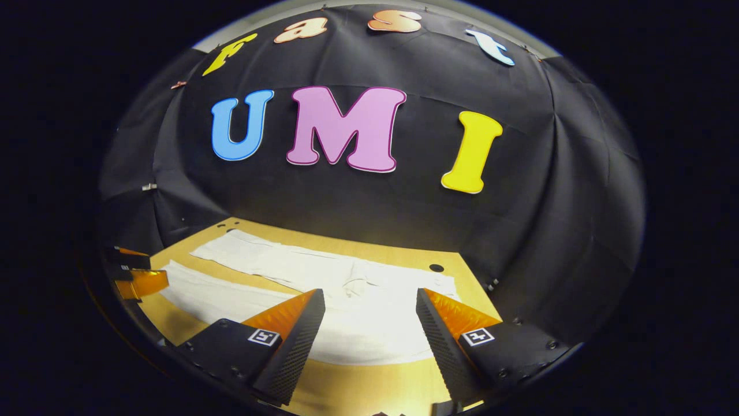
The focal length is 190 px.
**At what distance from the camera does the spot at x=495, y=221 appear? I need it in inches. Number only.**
23.5

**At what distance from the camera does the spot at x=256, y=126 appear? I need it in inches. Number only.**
19.6

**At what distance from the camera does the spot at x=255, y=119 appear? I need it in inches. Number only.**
19.0

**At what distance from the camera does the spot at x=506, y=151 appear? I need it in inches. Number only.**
18.3

